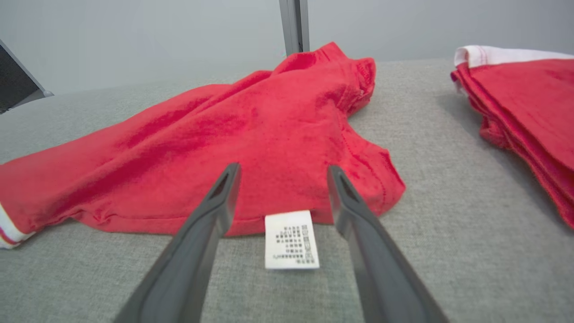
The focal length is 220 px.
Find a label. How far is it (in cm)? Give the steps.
Position in the image: (292, 240)
Edges: (291, 212), (291, 268)
Size in the image = 268 - 212 = 56 px
Real size ≈ 2.9 cm
Distance = focal length · real size / size in the image = 220 · 2.9 / 56 = 11.4 cm
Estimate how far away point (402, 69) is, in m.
0.280
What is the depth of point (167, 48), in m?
0.622
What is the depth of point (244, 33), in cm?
57.0
